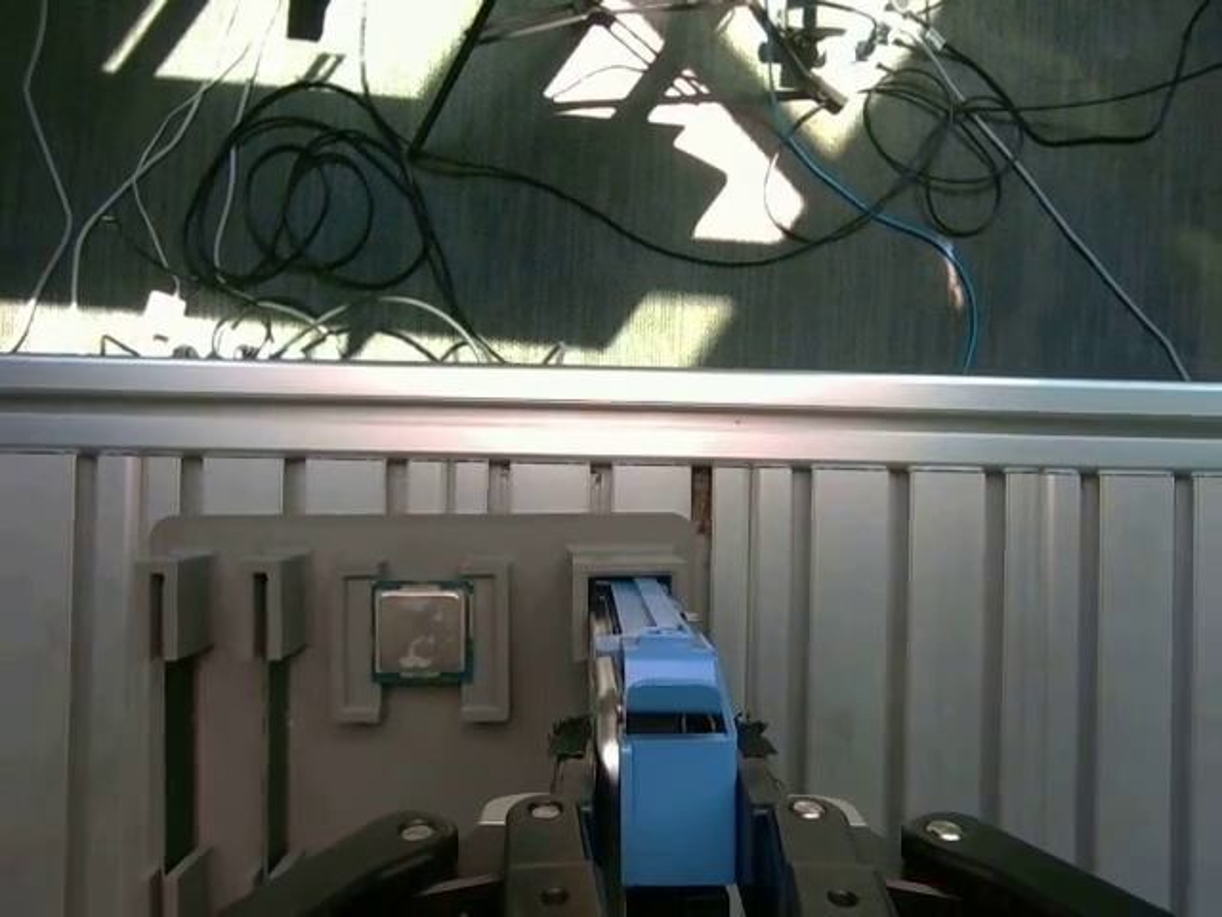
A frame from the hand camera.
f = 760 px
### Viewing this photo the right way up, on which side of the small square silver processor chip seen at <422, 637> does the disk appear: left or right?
Right

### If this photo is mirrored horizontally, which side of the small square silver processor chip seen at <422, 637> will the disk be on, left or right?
Left

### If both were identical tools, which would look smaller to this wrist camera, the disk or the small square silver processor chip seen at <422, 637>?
The small square silver processor chip

